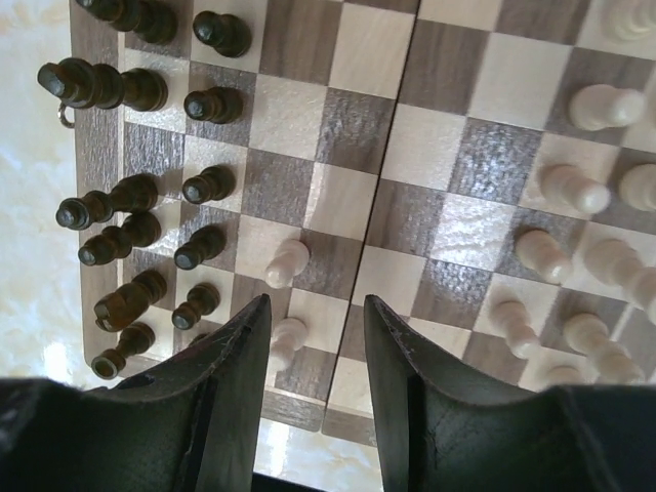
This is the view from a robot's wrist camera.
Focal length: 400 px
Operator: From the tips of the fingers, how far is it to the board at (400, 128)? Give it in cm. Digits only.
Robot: 7.8
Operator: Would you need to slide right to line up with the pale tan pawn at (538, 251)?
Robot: yes
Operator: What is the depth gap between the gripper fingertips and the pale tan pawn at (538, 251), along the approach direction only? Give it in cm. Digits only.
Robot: 2.0
